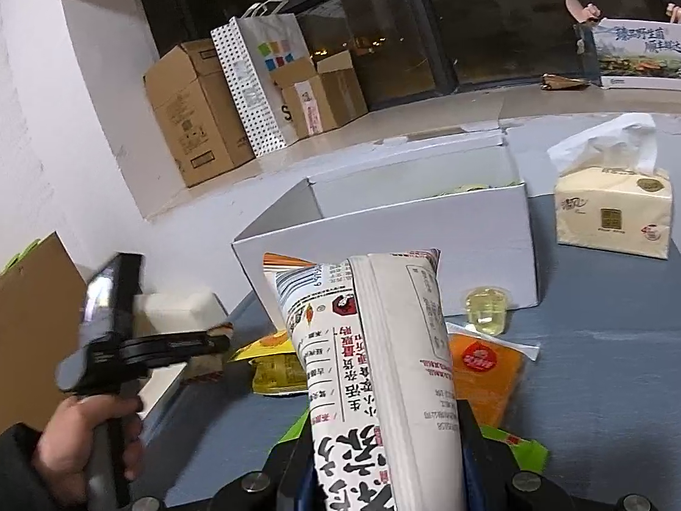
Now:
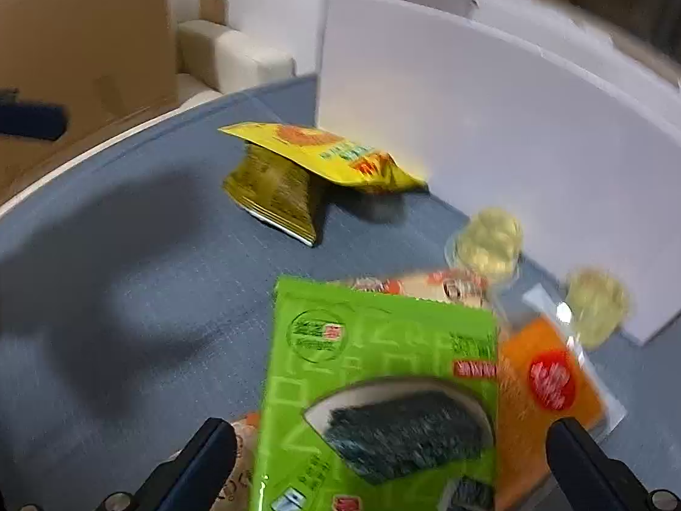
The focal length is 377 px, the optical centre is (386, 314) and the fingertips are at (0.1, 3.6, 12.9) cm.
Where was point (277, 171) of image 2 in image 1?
[280, 363]
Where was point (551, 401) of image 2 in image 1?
[484, 366]
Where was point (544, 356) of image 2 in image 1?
[467, 351]
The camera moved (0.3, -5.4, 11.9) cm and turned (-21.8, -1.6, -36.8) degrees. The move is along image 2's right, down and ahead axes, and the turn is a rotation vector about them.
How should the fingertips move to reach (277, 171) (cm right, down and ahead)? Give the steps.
Match in image 1: (280, 363)
Lens distortion: large, but it has little effect on this depth
With the camera's turn undone = (280, 363) rotated by (21.8, 1.6, 36.8) degrees = (323, 152)
Shift in x = 323 - 277 = 46 px
Pixels from centre = 323 - 386 = -63 px
Depth = (focal length × move right - pixels from centre × move ahead) / shift = (377 × 0.3 - (-63) × 11.9) / 46 = (113.1 - (-749.7)) / 46 = 862.8 / 46 = 18.8 cm
Right of the camera ≈ -5.9 cm
Down from the camera ≈ -7.7 cm
From the fingertips = (right, down, depth) - fingertips = (-5.9, -7.7, 18.8) - (0.1, 3.6, 12.9) = (-6.0, -11.3, 5.9) cm
Between the fingers? no
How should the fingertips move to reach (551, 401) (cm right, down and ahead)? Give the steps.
Match in image 1: (484, 366)
Lens distortion: large, but it has little effect on this depth
With the camera's turn undone = (484, 366) rotated by (21.8, 1.6, 36.8) degrees = (488, 283)
Shift in y = 283 - 401 = -118 px
Pixels from centre = 283 - 314 = -31 px
Depth = (focal length × move down - pixels from centre × move ahead) / shift = (377 × (-5.4) - (-31) × 11.9) / (-118) = (-2035.8 - (-368.9)) / (-118) = -1666.9 / (-118) = 14.1 cm
Right of the camera ≈ 6.8 cm
Down from the camera ≈ 3.6 cm
From the fingertips = (right, down, depth) - fingertips = (6.8, 3.6, 14.1) - (0.1, 3.6, 12.9) = (6.7, 0.0, 1.2) cm
Between the fingers? no
